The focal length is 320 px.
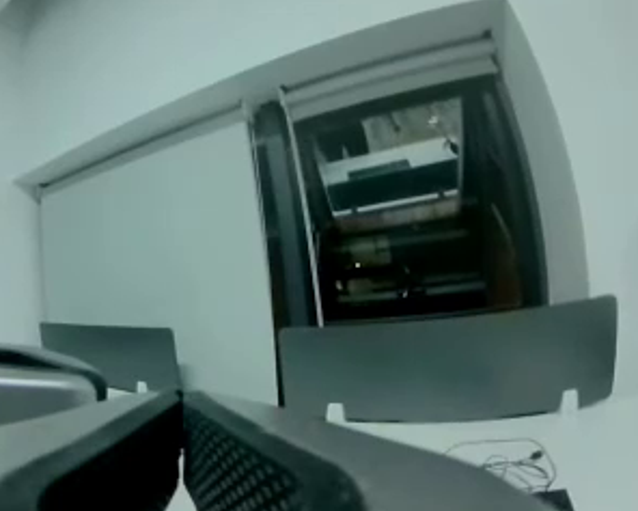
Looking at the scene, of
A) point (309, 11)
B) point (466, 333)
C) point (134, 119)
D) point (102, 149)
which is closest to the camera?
point (466, 333)

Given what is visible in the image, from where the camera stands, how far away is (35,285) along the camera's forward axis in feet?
4.084

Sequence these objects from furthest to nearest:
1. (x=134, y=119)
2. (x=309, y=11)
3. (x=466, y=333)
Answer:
(x=134, y=119) > (x=309, y=11) > (x=466, y=333)

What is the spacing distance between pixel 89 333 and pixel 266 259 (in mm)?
729

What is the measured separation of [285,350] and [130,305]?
0.728m

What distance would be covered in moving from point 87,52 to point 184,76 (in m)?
0.636

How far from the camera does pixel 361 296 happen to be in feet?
4.067

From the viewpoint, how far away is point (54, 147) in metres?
1.066

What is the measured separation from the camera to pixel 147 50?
96.7 cm

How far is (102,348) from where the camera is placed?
983mm

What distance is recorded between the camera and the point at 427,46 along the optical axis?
0.965m

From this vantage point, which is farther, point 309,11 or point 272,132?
point 272,132

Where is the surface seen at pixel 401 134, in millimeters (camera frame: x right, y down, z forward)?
(313, -422, 1184)

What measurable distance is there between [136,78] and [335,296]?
1104 mm

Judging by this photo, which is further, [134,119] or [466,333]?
[134,119]

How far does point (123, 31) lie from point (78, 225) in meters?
0.912

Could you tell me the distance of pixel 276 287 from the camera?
1.089 meters

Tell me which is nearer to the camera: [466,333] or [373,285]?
[466,333]

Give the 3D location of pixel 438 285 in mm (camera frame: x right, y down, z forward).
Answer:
(441, 111, 1264)

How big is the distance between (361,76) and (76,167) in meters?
1.293

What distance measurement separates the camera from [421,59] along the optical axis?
98.0 centimetres

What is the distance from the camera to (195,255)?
1.100 meters

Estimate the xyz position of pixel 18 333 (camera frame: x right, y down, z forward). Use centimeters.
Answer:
(-142.3, 43.4, 112.7)
